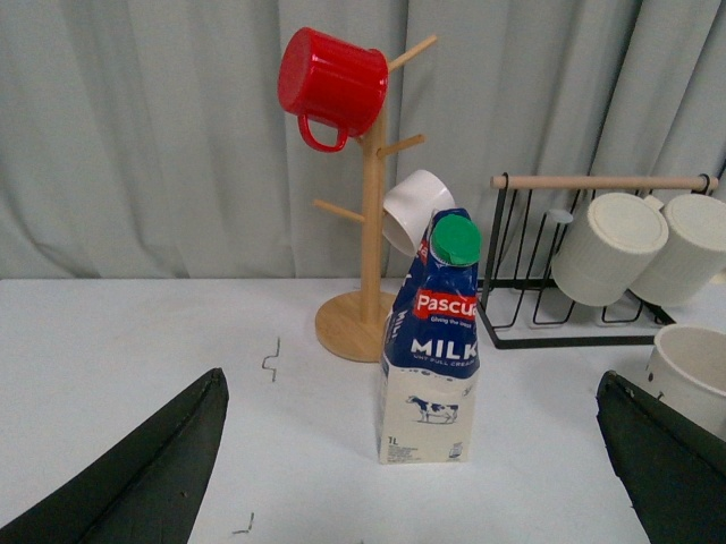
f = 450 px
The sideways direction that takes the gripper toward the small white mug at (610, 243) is right.
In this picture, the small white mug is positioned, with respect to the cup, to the right.
